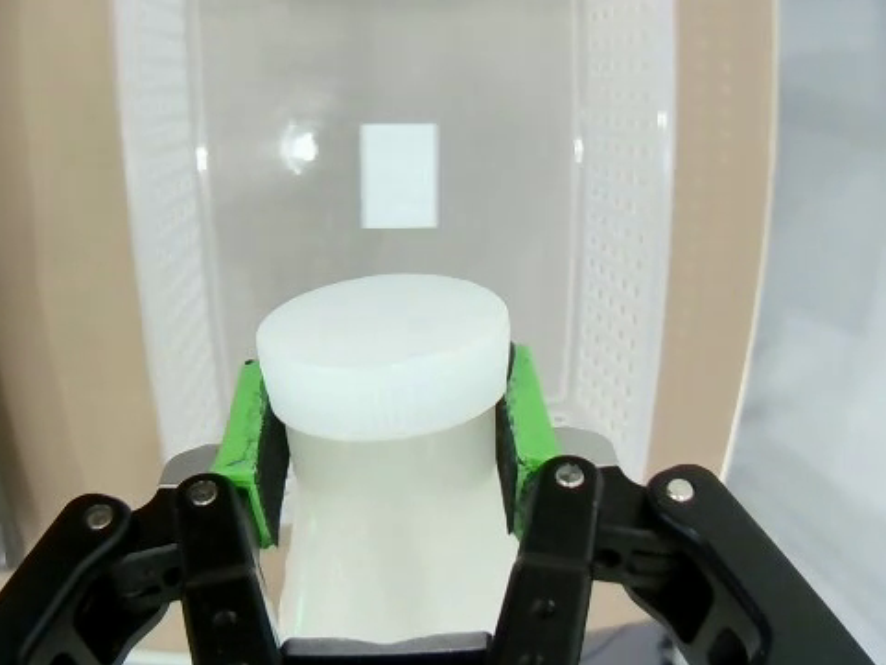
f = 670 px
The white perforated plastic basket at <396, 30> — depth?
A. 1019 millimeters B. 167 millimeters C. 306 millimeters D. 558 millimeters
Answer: C
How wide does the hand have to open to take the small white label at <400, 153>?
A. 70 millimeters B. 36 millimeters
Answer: B
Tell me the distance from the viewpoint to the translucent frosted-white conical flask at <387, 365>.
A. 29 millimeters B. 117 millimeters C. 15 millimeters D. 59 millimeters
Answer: B
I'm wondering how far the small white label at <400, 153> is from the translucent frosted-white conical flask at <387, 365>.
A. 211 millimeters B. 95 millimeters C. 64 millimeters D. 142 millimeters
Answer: A
